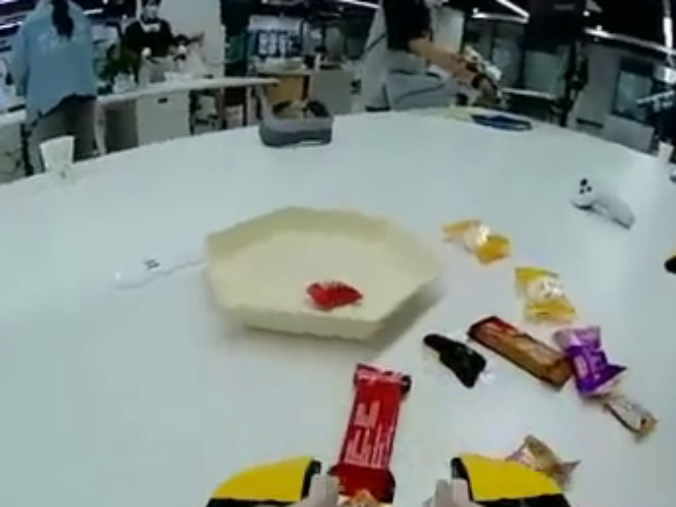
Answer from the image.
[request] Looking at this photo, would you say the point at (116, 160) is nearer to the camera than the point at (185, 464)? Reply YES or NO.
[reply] NO
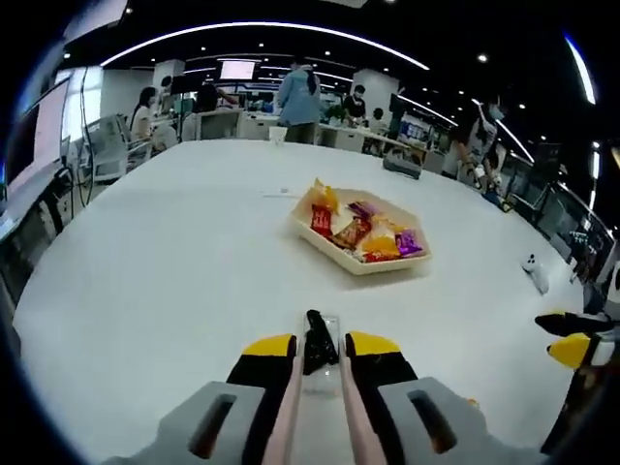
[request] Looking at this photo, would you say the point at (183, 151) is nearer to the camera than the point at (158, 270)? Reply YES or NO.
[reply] NO
